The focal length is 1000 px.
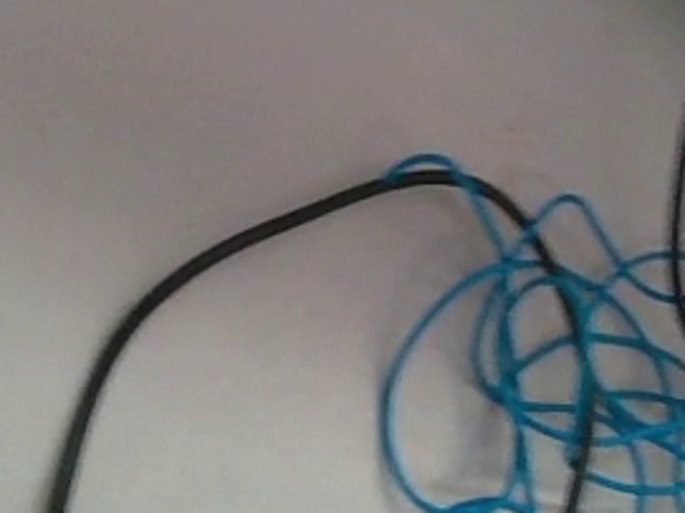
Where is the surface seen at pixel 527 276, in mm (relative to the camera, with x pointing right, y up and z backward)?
(41, -4, -229)

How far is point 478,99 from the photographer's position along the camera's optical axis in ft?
0.754

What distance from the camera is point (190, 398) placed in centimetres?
18.1

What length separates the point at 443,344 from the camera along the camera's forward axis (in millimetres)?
213

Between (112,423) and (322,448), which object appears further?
(322,448)

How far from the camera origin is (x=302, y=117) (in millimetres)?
204

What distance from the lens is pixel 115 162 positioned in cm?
18.1

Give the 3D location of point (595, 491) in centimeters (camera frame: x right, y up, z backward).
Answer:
(5.6, -5.3, -22.9)

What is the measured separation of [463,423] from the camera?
213mm

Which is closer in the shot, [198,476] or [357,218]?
[198,476]

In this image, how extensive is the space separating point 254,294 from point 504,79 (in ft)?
0.279

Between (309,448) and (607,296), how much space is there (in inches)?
3.44

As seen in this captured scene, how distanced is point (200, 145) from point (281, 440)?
59 mm

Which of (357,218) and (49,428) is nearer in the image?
(49,428)

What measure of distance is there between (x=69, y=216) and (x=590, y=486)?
0.429 ft

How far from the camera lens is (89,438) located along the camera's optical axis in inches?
6.71

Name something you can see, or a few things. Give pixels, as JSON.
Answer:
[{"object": "blue cable", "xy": [577, 418]}, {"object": "black cable", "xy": [211, 253]}]

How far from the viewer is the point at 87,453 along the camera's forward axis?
6.68 inches
